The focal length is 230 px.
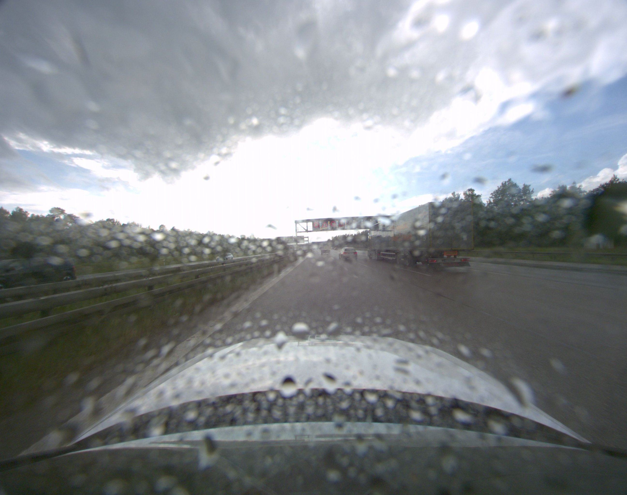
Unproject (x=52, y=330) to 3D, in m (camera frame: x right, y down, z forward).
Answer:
(-3.48, 1.09, 3.08)

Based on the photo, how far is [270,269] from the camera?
584 inches

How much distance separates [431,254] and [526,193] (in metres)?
41.4

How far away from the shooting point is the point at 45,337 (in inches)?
118

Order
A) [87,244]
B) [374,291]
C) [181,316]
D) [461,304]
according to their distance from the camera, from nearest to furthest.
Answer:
[181,316] < [461,304] < [374,291] < [87,244]

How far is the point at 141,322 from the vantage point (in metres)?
4.24

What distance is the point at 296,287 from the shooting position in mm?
8862

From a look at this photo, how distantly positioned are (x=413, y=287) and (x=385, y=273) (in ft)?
14.5

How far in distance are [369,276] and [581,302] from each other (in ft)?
23.5

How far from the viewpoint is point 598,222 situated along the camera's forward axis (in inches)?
1050

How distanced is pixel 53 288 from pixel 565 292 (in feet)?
44.6

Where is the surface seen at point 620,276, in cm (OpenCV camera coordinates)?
(1294, 128, 1004)

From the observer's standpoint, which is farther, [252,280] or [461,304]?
[252,280]

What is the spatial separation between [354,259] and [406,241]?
8980 mm

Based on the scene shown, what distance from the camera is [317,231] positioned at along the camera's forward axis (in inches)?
2114

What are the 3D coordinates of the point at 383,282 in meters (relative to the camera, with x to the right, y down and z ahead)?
(2.71, 1.50, 9.66)

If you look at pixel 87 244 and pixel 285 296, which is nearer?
pixel 285 296

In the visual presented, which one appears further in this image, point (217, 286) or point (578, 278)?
point (578, 278)

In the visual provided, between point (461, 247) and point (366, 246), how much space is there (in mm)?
13285

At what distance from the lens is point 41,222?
56.1 metres

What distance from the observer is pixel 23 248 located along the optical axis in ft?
124

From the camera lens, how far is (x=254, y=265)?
12.5 m

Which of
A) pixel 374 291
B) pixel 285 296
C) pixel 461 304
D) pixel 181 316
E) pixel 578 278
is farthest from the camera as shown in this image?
pixel 578 278
